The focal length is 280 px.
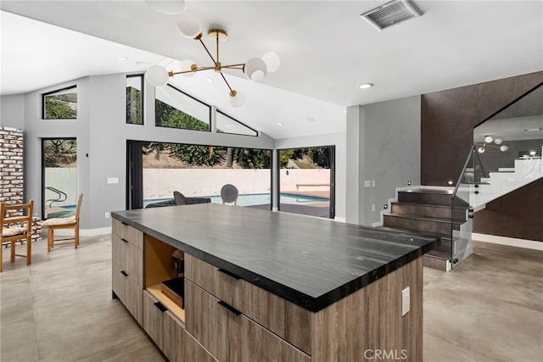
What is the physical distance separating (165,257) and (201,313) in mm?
915

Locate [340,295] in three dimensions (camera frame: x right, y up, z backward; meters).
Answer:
(0.22, -0.37, -0.89)

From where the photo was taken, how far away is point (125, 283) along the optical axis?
7.68ft

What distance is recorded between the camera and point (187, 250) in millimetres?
1407

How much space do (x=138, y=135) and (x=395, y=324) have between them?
6403mm

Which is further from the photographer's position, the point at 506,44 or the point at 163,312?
the point at 506,44

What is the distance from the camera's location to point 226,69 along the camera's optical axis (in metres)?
3.41

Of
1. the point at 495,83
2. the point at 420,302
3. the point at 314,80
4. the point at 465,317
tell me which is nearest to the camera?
the point at 420,302

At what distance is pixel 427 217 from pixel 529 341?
269 centimetres

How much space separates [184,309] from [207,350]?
0.32 metres

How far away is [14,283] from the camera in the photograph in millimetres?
3203

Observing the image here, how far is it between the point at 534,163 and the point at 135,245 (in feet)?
16.0

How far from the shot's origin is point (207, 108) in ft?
25.6

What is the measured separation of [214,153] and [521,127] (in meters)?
7.01

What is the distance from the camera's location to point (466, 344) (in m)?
2.04

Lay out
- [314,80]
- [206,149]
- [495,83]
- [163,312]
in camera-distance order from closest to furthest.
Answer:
[163,312]
[314,80]
[495,83]
[206,149]

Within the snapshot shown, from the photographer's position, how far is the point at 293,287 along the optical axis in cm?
87

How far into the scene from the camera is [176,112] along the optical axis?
7152 millimetres

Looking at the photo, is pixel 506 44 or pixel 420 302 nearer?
pixel 420 302

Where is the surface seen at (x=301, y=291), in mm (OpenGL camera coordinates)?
(92, -336, -848)

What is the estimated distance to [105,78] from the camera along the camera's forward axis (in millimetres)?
5723

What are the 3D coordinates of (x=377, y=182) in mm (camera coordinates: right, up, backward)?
(1927, -31, -5070)

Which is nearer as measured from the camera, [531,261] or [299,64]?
[299,64]
